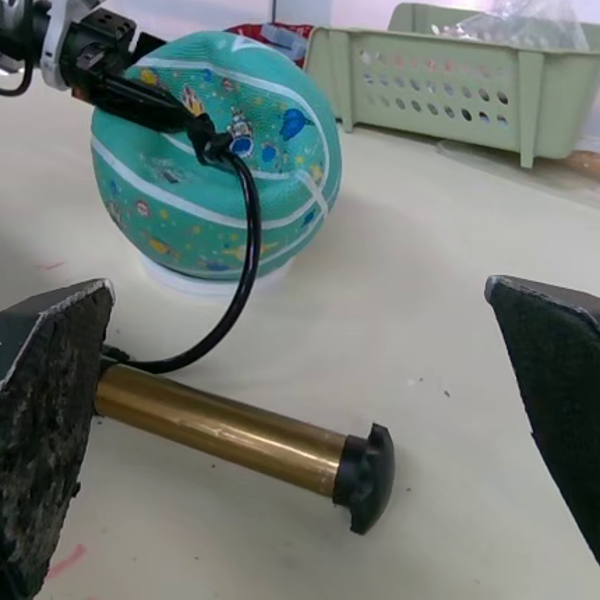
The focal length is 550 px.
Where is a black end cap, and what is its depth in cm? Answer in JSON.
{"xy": [364, 480], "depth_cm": 24.1}
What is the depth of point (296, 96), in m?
0.333
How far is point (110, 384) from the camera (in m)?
0.286
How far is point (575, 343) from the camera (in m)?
0.076
